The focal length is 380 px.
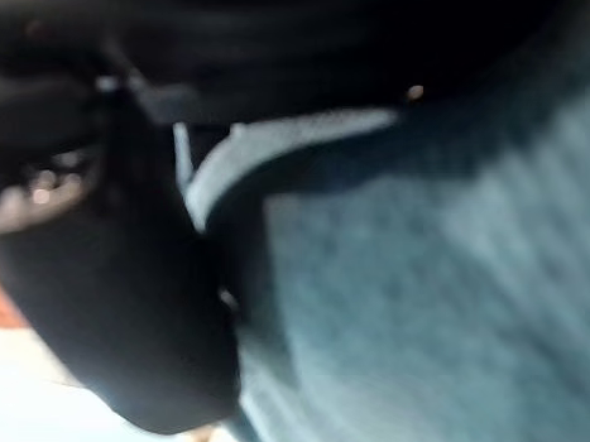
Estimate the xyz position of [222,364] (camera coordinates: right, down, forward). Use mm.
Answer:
(-16, 31, 83)

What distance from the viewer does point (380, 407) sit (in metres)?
0.071

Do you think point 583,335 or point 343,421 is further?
point 343,421

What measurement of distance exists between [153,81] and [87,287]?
35mm

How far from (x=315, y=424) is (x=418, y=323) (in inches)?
1.42

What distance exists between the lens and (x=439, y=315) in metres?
0.061

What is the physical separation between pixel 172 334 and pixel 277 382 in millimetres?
26

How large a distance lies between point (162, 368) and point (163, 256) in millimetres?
25

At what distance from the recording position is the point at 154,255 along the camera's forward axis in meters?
0.065

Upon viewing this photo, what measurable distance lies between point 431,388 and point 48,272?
6.4 centimetres

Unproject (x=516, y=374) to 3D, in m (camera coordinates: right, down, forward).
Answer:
(0.031, 0.022, 0.058)

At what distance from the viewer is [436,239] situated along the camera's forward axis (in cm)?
6.0

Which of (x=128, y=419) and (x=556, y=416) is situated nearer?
(x=556, y=416)

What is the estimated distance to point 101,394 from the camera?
78 millimetres

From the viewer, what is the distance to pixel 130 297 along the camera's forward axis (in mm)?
65

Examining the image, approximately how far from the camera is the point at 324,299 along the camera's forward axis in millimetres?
70

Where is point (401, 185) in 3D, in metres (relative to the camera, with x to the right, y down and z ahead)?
(0.017, -0.006, 0.063)

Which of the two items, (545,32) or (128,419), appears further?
(128,419)

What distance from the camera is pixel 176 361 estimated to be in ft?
0.249

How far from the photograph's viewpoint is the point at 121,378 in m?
0.075

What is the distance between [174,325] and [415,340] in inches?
1.69
